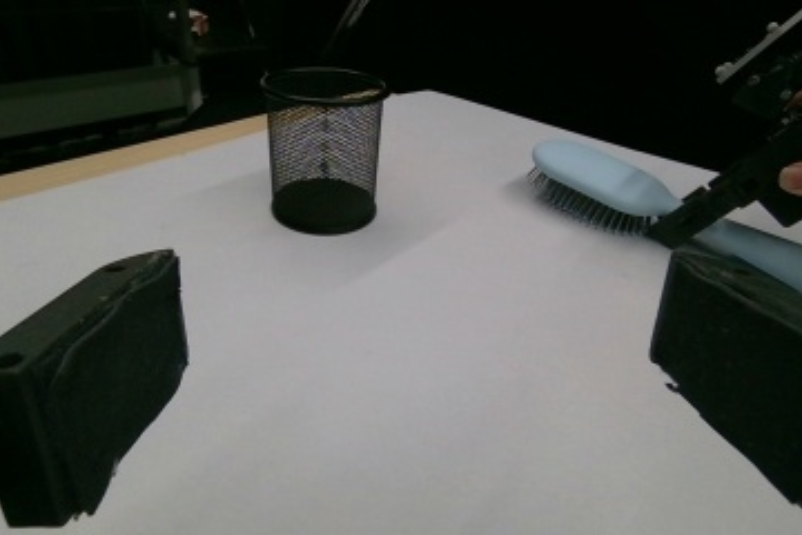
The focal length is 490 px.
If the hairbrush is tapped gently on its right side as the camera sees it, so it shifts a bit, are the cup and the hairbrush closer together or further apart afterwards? closer together
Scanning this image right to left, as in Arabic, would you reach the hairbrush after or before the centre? before
